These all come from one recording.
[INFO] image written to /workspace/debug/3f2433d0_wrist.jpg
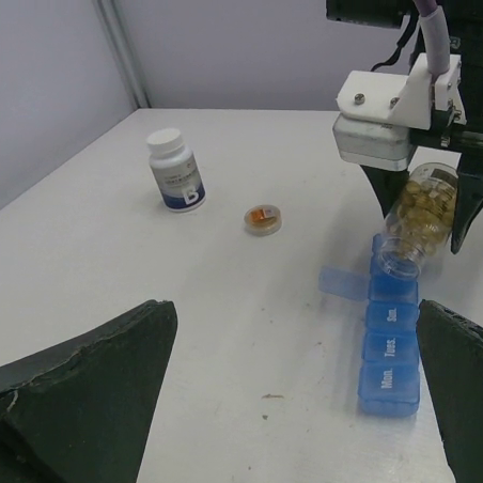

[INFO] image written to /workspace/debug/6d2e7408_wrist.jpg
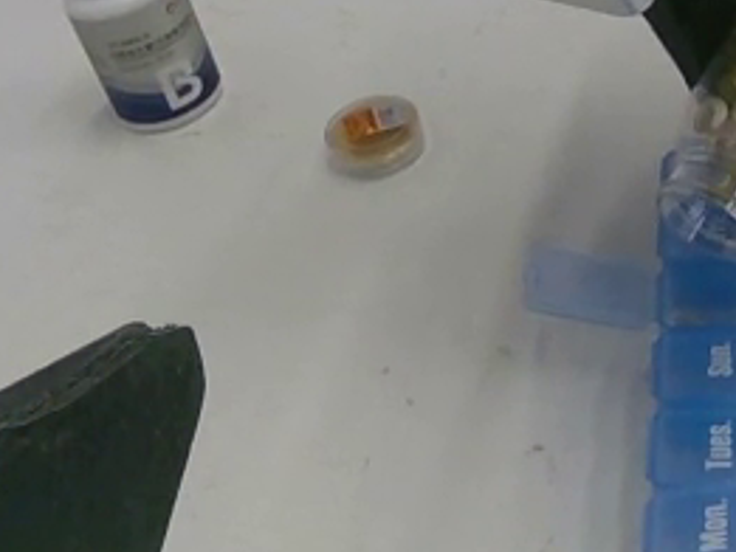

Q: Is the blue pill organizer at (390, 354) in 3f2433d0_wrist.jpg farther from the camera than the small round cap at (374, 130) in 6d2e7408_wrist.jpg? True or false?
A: False.
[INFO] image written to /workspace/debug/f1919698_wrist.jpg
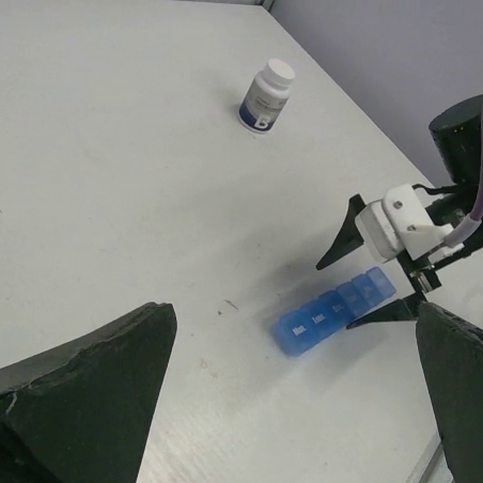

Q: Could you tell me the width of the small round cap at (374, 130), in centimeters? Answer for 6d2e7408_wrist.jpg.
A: About 3.8 cm.
